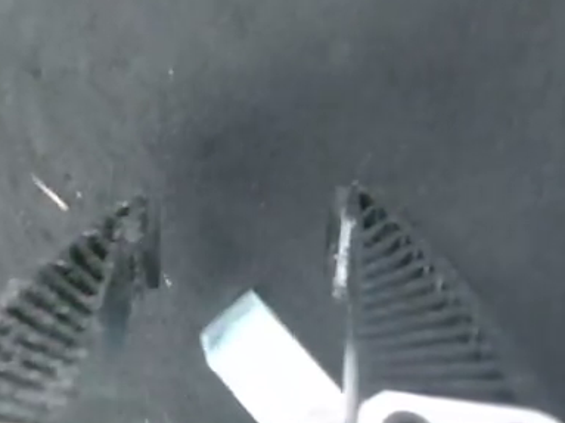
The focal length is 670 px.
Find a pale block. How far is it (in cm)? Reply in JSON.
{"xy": [260, 364], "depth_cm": 14.2}
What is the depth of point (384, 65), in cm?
14.4
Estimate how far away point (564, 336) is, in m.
0.153
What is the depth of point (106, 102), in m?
0.141
